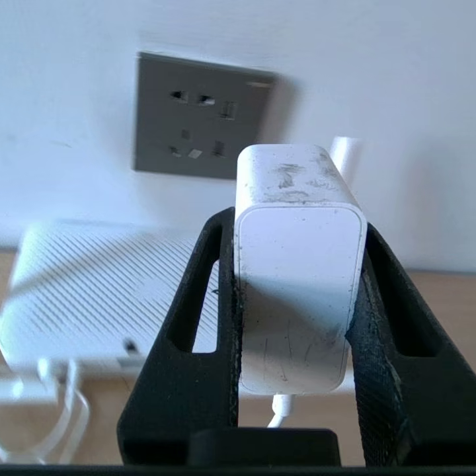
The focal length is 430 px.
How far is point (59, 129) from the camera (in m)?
0.297
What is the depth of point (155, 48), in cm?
26.4
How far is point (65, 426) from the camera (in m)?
0.298
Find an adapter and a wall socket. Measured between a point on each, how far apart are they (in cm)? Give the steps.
Adapter: pixel (300, 264), depth ≈ 9.9 cm
Wall socket: pixel (199, 116), depth ≈ 29.5 cm
Gap across the image ≈ 10.2 cm
Depth gap = 29.5 - 9.9 = 19.6 cm
Distance = √(gap across the image² + depth gap²) = √(10.2² + 19.6²) = 22.1 cm
